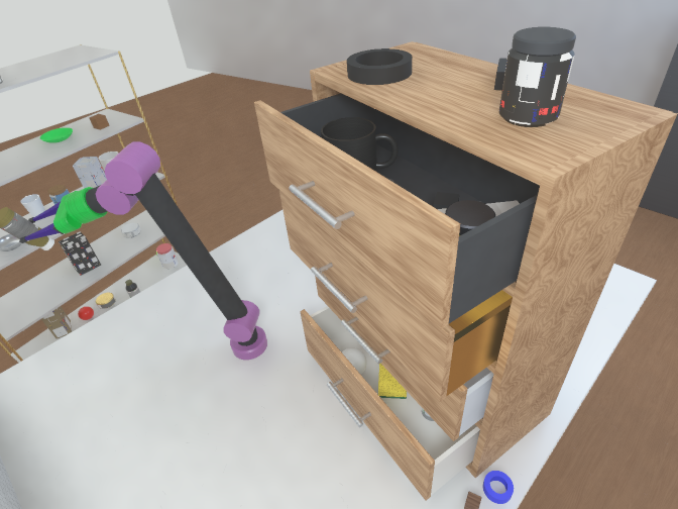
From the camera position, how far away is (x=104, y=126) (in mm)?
1829

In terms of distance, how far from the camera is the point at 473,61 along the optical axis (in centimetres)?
72.9

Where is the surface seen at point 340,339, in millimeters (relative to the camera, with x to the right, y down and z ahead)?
(4, 220, 1132)

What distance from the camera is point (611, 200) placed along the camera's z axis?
543mm

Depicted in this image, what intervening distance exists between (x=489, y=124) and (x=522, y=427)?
62.6cm

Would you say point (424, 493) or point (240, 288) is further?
point (240, 288)

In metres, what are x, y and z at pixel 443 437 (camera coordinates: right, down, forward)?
(0.216, 0.381, 0.912)

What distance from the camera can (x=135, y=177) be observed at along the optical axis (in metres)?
0.81

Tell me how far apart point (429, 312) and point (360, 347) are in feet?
2.03

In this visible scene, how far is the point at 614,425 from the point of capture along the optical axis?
1530 mm

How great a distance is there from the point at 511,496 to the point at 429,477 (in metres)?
0.18

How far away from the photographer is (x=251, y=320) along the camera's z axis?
42.32 inches

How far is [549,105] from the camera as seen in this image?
0.50 metres

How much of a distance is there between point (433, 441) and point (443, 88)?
684mm

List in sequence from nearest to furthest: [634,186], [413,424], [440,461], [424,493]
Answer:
[634,186] < [440,461] < [424,493] < [413,424]

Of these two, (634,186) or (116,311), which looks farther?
(116,311)

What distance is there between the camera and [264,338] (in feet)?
3.73
